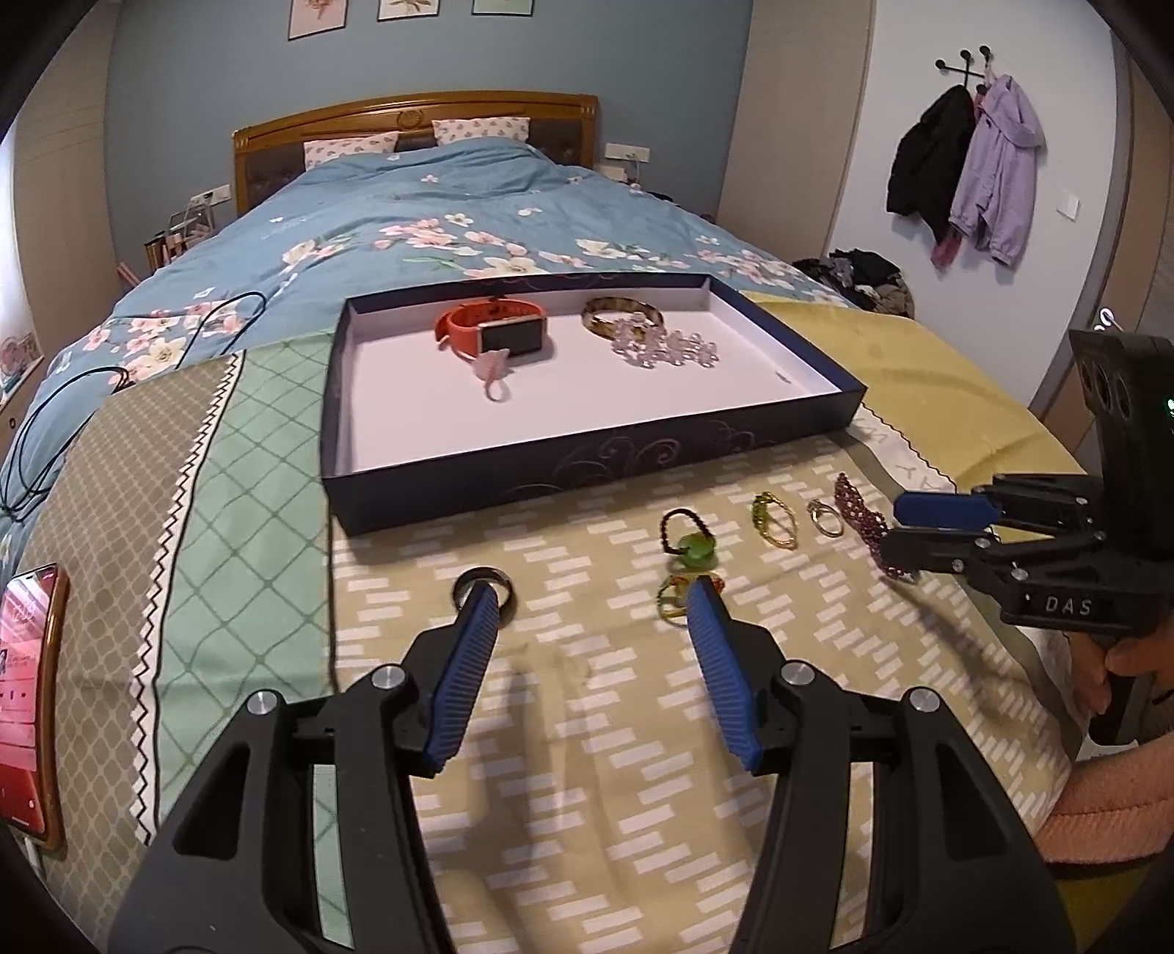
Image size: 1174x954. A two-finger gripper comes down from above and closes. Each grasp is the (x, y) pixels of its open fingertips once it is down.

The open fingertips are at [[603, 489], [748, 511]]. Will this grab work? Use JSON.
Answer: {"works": false, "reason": "misses"}

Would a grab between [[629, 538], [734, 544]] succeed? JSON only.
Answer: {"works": true}

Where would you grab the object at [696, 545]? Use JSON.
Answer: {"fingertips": [[682, 495], [684, 603]]}

